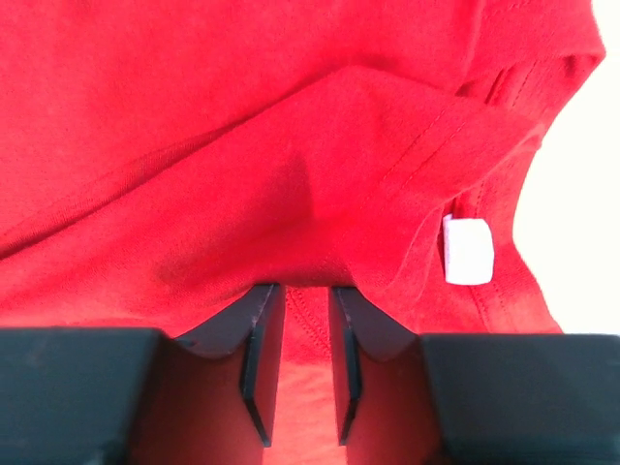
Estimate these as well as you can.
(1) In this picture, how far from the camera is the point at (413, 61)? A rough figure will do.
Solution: 12 cm.
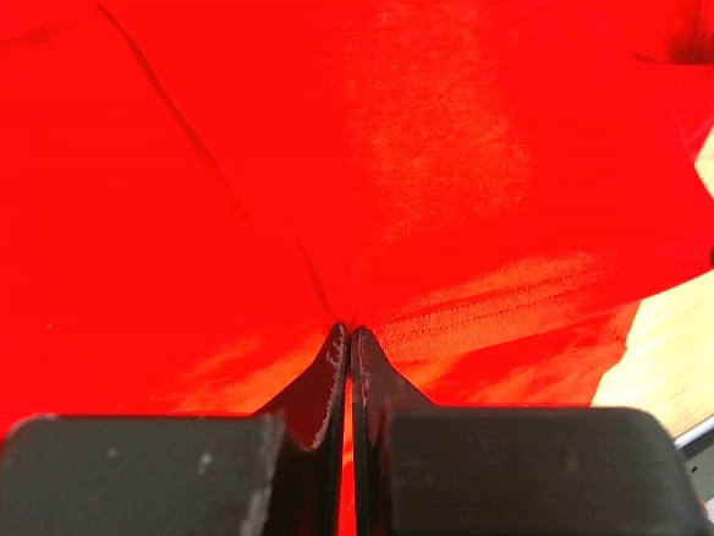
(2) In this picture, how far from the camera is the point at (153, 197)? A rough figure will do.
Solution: 16 cm.
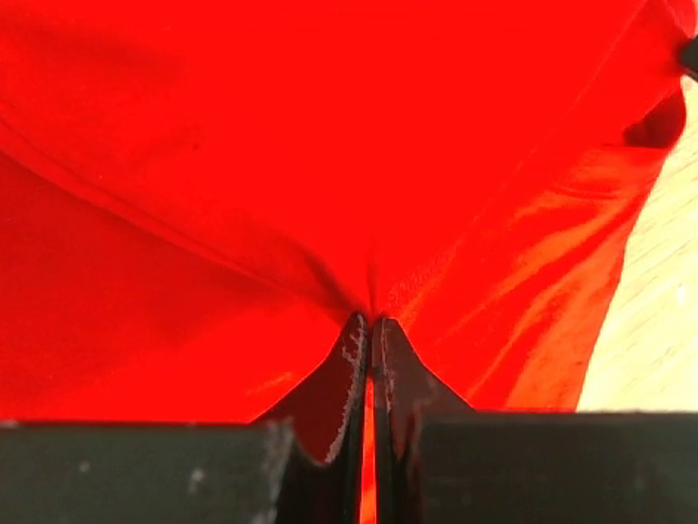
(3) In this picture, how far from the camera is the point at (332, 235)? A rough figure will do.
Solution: 15 cm.
